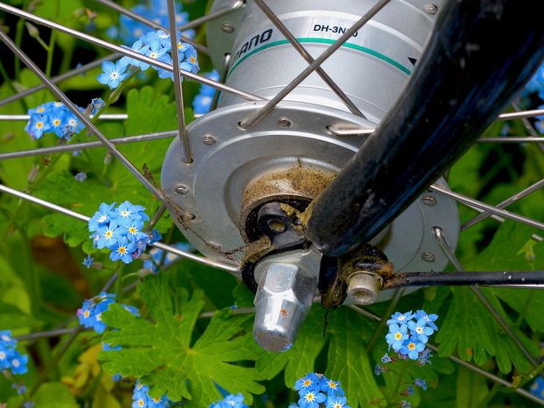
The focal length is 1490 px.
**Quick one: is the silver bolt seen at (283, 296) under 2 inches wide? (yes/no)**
Yes.

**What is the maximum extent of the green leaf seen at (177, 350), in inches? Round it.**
2 inches.

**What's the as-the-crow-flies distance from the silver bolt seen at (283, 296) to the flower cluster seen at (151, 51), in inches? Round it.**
4 inches.

